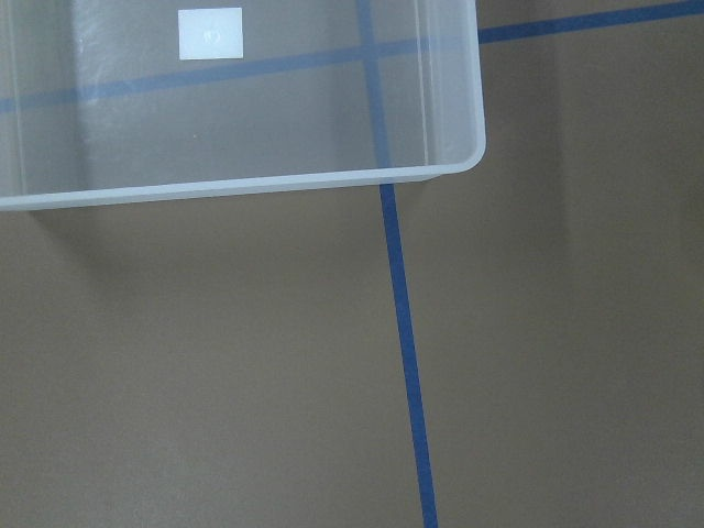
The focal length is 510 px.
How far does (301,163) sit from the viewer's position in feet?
1.175

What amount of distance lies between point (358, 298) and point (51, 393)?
0.231 metres

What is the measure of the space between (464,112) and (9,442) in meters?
0.386

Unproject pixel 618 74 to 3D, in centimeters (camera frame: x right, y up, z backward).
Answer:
(18.5, 13.4, -35.5)

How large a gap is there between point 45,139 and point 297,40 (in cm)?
19.0

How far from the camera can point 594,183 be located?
1.175 ft

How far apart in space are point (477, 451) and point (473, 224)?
161 millimetres

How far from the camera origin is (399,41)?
355 millimetres

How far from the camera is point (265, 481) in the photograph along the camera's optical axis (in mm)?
367

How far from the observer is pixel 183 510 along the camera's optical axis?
0.369m

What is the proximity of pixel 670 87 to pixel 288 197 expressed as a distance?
0.278 meters

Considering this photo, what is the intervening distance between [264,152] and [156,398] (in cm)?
19.2

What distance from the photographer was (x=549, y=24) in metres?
0.355

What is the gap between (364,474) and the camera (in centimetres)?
36.6

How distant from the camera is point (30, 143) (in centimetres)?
35.9

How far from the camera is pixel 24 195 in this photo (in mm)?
359

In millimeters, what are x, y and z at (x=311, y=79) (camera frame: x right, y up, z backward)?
(-28, 131, -357)

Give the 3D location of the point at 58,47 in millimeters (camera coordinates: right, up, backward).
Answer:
(-204, 153, -355)
